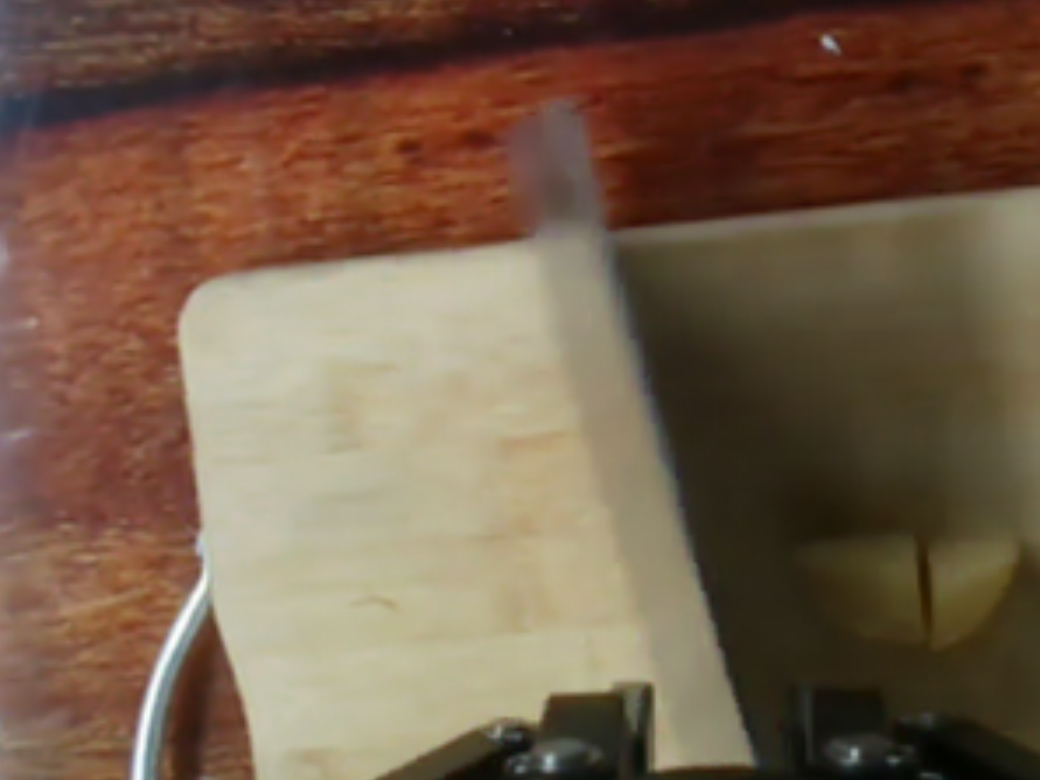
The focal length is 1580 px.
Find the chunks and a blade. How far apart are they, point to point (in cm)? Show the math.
Chunks: pixel (912, 585), depth ≈ 30.6 cm
Blade: pixel (625, 456), depth ≈ 31.5 cm
Gap across the image ≈ 6.1 cm
Depth gap = 31.5 − 30.6 = 0.9 cm
Distance = √(gap across the image² + depth gap²) = √(6.1² + 0.9²) = 6.2 cm
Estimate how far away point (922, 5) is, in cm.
32.3
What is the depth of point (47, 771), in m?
0.346
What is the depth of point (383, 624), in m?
0.322
